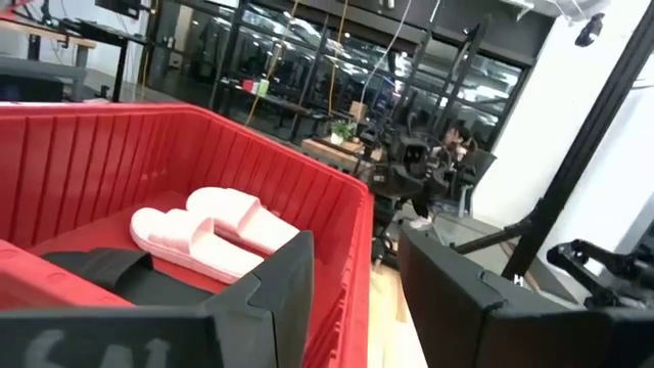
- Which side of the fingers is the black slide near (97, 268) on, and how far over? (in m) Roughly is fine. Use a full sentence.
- Compared with the fingertips, the black slide near (97, 268) sits off to the side by 0.29 m to the left.
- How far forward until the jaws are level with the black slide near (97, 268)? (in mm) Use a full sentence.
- Depth-wise, along the approach, the black slide near (97, 268) lies in front of the fingers by 245 mm.
